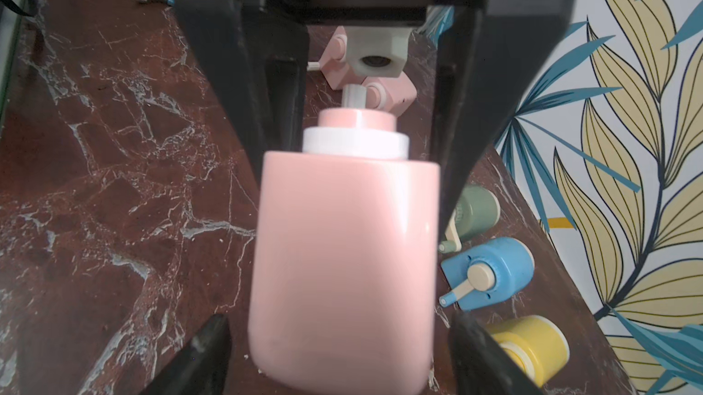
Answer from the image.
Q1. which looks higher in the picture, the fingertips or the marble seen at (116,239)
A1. the marble seen at (116,239)

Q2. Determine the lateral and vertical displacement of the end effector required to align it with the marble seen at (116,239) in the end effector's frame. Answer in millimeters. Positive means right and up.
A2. -178, -78

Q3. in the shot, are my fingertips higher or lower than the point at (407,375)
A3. higher

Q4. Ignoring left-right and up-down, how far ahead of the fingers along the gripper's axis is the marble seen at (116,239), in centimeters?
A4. 12.5

